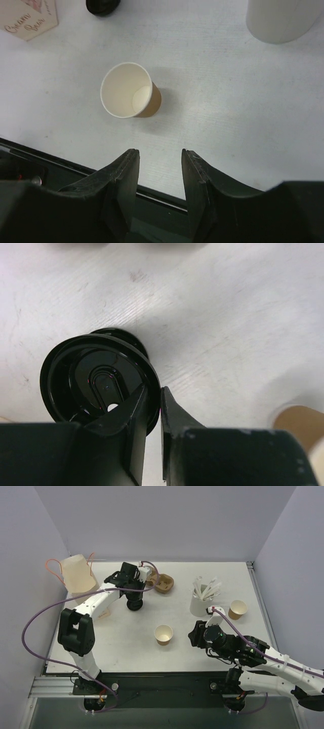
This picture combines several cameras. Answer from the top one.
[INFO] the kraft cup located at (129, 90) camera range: 381 millimetres.
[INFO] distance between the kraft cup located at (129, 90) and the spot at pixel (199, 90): 130 millimetres.
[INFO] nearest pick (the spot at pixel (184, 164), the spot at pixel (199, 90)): The spot at pixel (184, 164).
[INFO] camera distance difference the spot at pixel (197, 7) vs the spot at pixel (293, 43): 60 millimetres.
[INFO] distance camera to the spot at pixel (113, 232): 81 millimetres.
